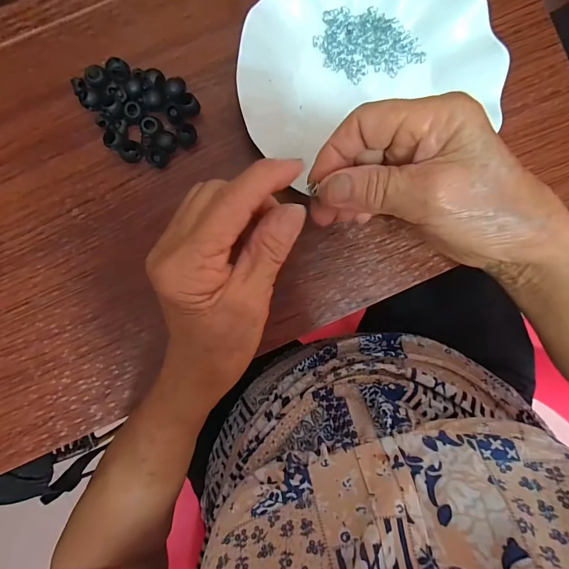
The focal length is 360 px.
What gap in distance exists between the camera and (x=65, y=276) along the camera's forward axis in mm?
257

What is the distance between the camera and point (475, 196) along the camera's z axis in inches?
6.24

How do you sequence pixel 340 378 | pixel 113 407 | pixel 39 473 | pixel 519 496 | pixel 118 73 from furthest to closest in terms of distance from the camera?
pixel 39 473, pixel 340 378, pixel 113 407, pixel 118 73, pixel 519 496

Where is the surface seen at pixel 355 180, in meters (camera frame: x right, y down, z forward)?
(0.036, -0.054, 0.181)

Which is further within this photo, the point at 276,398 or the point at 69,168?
the point at 276,398

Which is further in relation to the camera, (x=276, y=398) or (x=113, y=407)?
(x=276, y=398)

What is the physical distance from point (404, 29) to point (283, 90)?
101mm

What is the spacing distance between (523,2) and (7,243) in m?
0.43

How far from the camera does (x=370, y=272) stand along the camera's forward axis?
11.17 inches

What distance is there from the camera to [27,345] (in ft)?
0.85

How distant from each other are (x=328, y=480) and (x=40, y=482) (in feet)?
1.31

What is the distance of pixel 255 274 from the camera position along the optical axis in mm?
176

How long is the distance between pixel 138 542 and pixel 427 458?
19.7cm

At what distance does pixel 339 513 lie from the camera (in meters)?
0.20

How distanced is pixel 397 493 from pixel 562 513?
7.4 cm

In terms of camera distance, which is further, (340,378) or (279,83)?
(340,378)

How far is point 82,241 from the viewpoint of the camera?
0.842 feet

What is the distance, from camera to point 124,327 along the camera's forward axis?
0.865 ft

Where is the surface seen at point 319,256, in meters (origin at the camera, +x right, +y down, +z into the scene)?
(0.027, -0.023, 0.281)

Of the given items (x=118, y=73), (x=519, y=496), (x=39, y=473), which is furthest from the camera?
(x=39, y=473)

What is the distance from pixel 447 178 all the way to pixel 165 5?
0.25 m

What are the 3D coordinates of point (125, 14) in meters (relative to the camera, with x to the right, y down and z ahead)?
(-0.120, -0.205, 0.252)

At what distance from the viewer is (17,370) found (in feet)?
0.85
